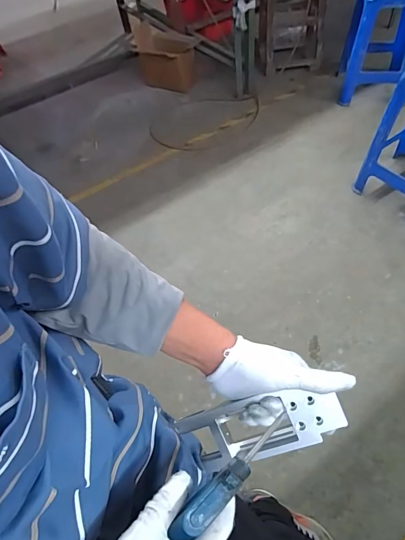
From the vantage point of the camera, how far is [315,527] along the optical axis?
2.283ft

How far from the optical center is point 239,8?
63.38 inches

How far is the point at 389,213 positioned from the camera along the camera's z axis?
128.4 centimetres

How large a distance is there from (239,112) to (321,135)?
0.419 meters

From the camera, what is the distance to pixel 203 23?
2042 mm

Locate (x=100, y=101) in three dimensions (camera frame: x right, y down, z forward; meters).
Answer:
(-0.467, -0.761, 1.935)

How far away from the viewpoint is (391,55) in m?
1.647

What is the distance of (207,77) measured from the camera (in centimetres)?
188.6

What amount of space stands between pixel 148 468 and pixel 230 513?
5.04 inches

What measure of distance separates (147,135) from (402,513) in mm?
1739

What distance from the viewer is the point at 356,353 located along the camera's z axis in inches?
39.07

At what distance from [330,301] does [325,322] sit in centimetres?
8.1

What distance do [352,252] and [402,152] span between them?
19.43 inches

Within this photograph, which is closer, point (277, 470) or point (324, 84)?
point (277, 470)

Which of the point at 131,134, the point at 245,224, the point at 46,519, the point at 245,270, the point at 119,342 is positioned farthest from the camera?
the point at 131,134

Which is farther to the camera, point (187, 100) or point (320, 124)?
point (187, 100)

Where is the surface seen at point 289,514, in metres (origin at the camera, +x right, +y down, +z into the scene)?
(0.196, 0.554, 0.674)

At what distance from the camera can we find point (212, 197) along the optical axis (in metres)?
1.504

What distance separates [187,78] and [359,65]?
2.565 feet

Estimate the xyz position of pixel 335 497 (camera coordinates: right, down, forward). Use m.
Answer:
(0.338, 0.582, 0.757)

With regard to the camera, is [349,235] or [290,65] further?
[290,65]

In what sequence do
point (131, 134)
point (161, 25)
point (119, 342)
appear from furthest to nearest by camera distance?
point (161, 25) → point (131, 134) → point (119, 342)

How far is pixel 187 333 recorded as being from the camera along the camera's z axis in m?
0.361
